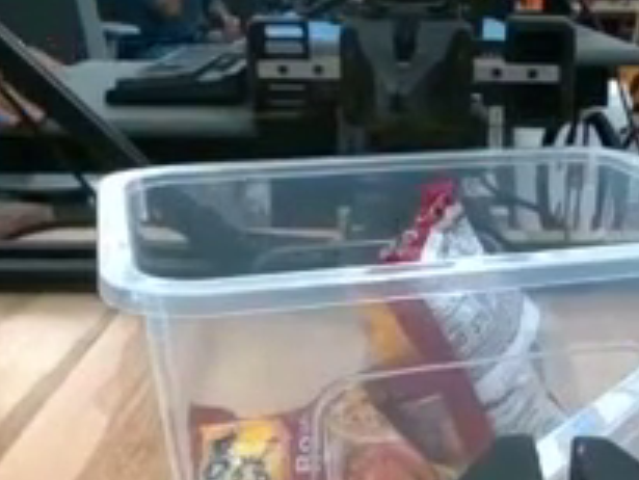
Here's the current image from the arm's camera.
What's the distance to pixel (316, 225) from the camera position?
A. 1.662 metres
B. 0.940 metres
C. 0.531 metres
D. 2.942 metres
C
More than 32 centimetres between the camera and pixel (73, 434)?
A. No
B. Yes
B
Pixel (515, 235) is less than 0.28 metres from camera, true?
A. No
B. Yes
A
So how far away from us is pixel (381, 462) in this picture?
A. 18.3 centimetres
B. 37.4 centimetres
B
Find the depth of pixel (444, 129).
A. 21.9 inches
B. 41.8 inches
A
